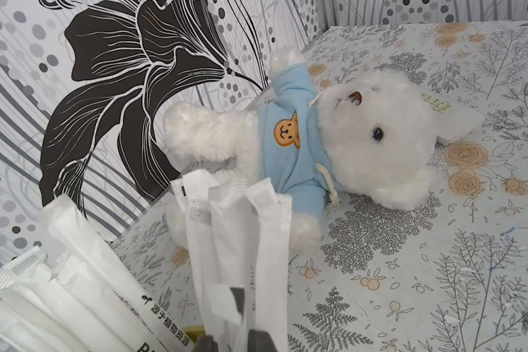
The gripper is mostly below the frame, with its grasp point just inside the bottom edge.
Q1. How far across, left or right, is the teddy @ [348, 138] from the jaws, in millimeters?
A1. My estimate is 115 mm right.

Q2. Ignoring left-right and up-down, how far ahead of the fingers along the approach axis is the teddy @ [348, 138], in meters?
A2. 0.209 m from the fingertips.

